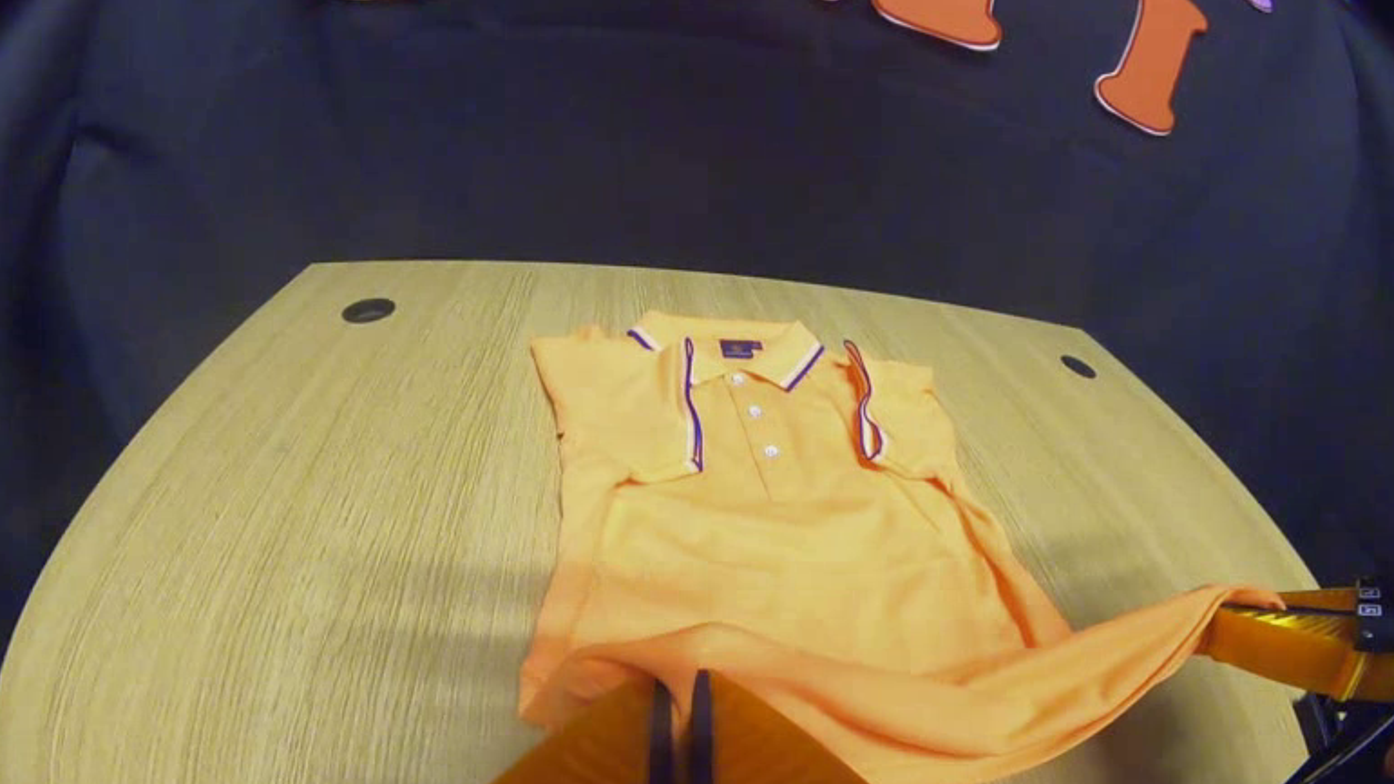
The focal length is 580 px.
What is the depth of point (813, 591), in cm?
30.8
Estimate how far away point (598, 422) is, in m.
0.401
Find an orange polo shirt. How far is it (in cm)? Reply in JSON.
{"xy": [788, 560], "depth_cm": 32.3}
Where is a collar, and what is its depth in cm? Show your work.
Position in the image: (788, 355)
Edge pixels: (642, 345), (823, 357)
Size in the image = sqrt((823 - 642)**2 + (357 - 345)**2) = 181 px
Actual size ~ 16.8 cm
Depth = focal length * actual size / size in the image = 580 * 16.8 / 181 = 53.8 cm
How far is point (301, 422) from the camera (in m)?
0.375
